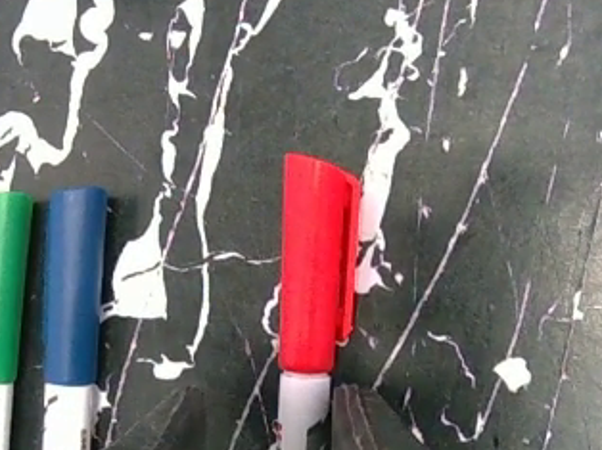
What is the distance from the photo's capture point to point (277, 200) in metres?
0.156

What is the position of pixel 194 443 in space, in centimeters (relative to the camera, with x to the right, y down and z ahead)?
(-2.0, 4.0, 13.5)

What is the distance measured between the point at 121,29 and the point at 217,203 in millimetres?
43

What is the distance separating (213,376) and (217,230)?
0.101ft

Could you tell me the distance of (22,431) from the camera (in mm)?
168

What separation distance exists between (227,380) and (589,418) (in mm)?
73

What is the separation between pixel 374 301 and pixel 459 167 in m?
0.031

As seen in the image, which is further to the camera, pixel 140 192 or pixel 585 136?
pixel 140 192

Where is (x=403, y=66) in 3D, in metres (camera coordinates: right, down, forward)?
(0.020, -0.031, 0.151)

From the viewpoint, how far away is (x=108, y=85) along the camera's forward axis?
0.167 meters

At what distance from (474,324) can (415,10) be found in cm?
6.2

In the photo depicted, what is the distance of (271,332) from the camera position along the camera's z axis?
0.509 ft

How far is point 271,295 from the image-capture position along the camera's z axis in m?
0.156

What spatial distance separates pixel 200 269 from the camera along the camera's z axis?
160mm

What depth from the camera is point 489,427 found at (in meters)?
0.143

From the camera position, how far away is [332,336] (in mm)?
143

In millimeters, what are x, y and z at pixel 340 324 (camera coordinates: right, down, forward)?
(8, 20, 148)

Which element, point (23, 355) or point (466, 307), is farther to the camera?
point (23, 355)

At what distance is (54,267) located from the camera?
0.516ft

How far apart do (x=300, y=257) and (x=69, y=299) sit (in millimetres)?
52

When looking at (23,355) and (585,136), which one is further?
(23,355)
